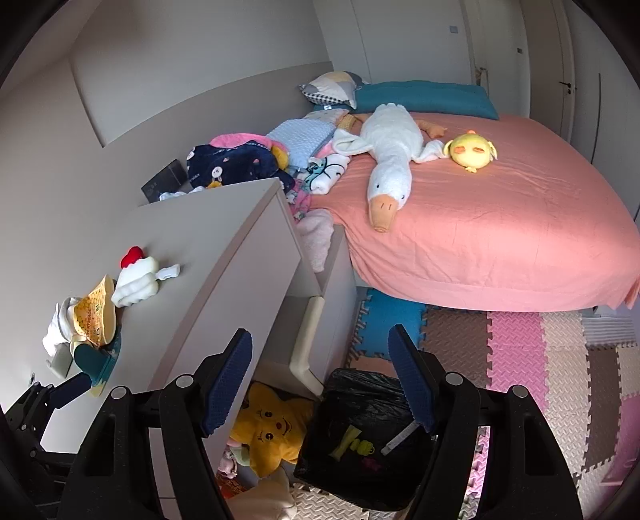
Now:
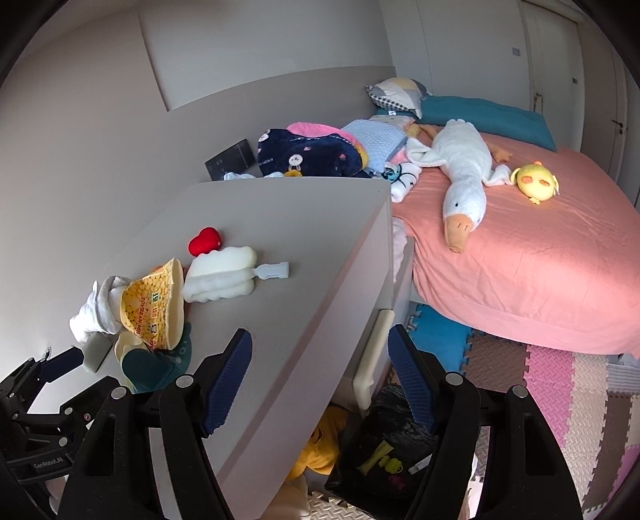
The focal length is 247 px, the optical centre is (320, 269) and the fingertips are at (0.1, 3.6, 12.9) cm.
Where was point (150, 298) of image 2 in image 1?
[94, 309]
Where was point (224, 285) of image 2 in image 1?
[137, 289]
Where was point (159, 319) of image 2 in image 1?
[100, 324]
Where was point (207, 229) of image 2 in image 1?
[133, 248]
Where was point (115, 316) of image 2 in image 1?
[72, 327]
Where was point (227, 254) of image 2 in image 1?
[137, 265]
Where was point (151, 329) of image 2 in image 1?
[96, 332]
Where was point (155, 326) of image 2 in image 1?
[98, 329]
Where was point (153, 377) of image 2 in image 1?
[97, 367]
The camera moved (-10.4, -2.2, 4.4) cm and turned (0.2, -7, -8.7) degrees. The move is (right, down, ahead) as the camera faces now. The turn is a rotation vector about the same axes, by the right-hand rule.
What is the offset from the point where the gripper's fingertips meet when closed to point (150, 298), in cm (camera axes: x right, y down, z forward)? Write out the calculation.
Same point in image 1: (94, 309)
Lens distortion: too large to triangulate
Depth ≈ 23.1 cm
Right of the camera ≈ -19.4 cm
Down from the camera ≈ 3.4 cm
Offset = (right, down, depth) - fingertips = (-19.4, 3.4, 23.1) - (0.1, 3.6, 12.9) = (-19.5, -0.2, 10.2) cm
Would the fingertips close on that exact spot? no
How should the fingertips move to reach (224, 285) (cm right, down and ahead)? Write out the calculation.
Same point in image 1: (137, 289)
Lens distortion: too large to triangulate
Depth ≈ 22.5 cm
Right of the camera ≈ -9.2 cm
Down from the camera ≈ 1.6 cm
Offset = (right, down, depth) - fingertips = (-9.2, 1.6, 22.5) - (0.1, 3.6, 12.9) = (-9.3, -2.0, 9.6) cm
Would the fingertips close on that exact spot? no
